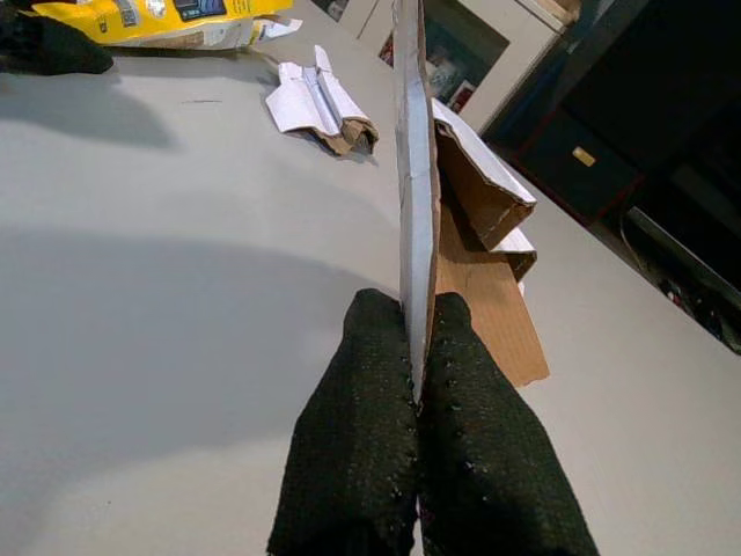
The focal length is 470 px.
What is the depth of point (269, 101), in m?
0.37
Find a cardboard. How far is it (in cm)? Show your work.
Position in the image: (309, 101)
Endpoints: (284, 63), (344, 154)
Size in the image = √((344 − 284)² + (154 − 63)²) = 109 px
Real size ≈ 9.3 cm
Distance from the camera = focal length × real size ÷ size in the image = 470 × 9.3 ÷ 109 = 40.1 cm
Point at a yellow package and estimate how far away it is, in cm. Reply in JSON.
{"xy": [158, 23], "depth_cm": 30.9}
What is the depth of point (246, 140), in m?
0.32
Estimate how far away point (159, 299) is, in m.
0.19
